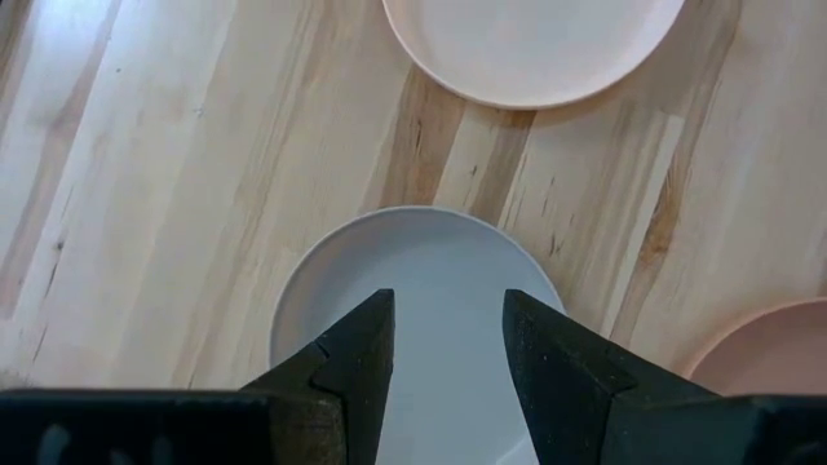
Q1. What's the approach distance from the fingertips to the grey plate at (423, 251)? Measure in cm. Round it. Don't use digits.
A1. sixteen centimetres

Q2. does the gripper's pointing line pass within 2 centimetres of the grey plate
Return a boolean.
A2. false

